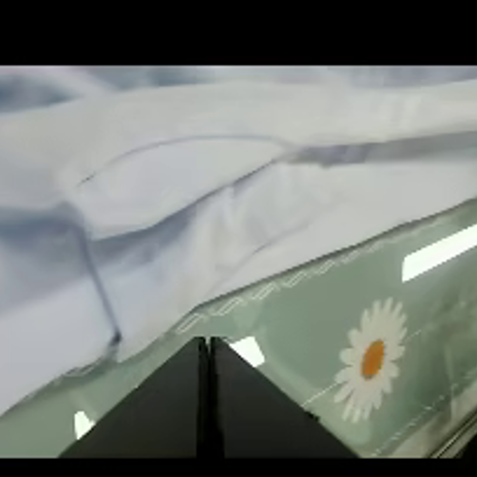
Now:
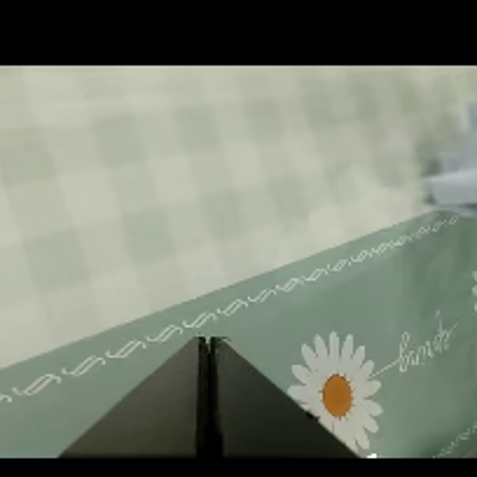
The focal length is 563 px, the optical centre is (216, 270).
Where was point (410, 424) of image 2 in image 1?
[415, 384]
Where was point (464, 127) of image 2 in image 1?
out of view
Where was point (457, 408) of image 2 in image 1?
[448, 370]
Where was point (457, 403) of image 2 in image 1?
[450, 366]
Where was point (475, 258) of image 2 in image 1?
out of view
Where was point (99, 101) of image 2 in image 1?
out of view
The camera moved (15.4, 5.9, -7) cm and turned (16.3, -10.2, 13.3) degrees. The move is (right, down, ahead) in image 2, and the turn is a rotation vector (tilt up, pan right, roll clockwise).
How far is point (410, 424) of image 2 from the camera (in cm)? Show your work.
Match in image 1: (415, 384)
Lens distortion: small
With the camera's turn undone = (415, 384) rotated by (-16.3, 10.2, -13.3) degrees = (611, 511)
Shift in x = 611 − 410 = 201 px
Pixels from centre = 611 − 216 = 395 px
Depth = (focal length × move right − pixels from centre × move ahead) / shift = (563 × 15.4 − 395 × (-7)) / 201 = (8670.2 − (-2765)) / 201 = 11435.2 / 201 = 56.9 cm
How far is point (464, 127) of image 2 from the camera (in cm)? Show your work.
Match in image 1: out of view, so can't triangulate
Depth ≈ 71.5 cm
